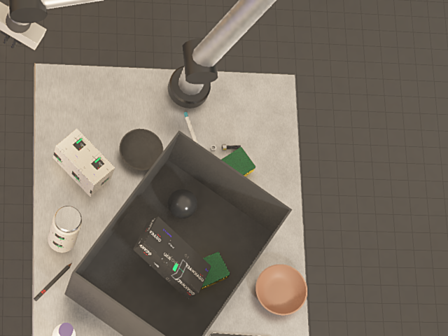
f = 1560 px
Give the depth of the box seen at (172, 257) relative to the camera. Maybe 10.9 ft.
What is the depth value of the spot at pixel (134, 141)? I'd estimate 11.6 ft.
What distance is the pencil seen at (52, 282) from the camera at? Approximately 11.1 ft.
